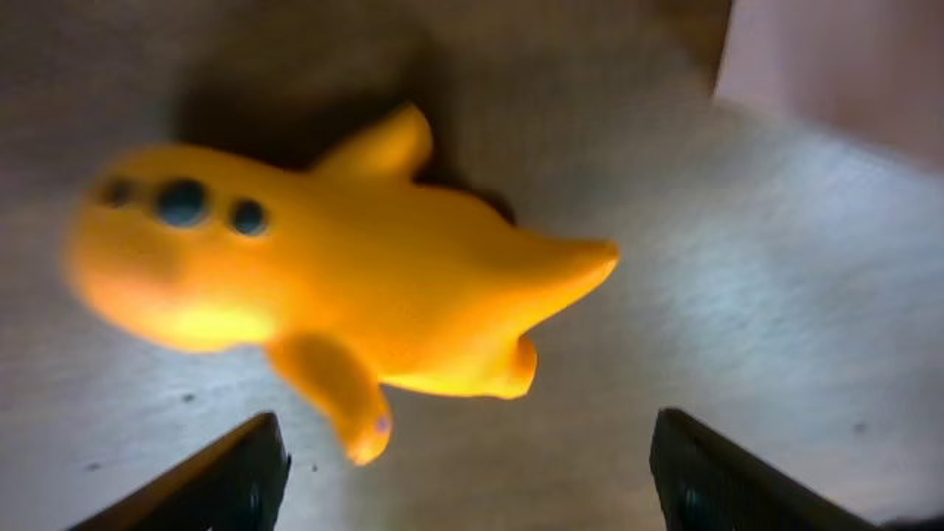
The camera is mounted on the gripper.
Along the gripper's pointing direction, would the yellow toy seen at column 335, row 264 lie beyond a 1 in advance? yes
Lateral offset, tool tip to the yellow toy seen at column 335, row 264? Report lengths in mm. Maybe 37 mm to the left.
